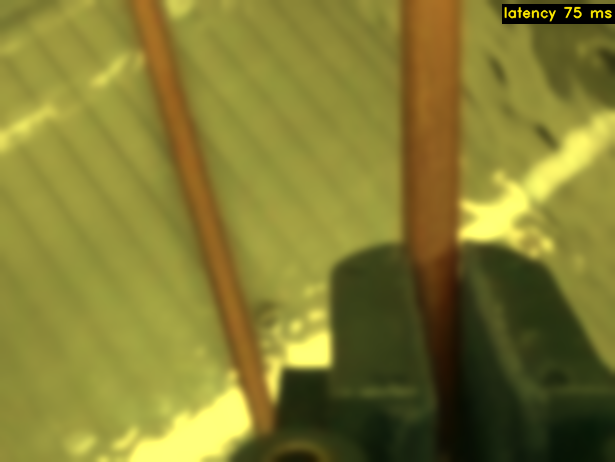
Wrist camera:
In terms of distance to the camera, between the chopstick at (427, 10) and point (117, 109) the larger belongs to point (117, 109).
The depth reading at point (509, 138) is 22.5 centimeters.
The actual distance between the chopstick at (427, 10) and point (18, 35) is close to 19.8 centimeters.
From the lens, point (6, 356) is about 22.3 centimeters away.
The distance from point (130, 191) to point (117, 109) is 2.6 centimeters.
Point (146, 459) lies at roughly 21.2 centimeters from the camera.
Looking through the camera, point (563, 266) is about 22.8 centimeters away.
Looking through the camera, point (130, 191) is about 24.0 centimeters away.
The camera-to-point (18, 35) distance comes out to 26.0 centimeters.
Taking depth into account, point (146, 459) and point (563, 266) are 11.4 centimeters apart.
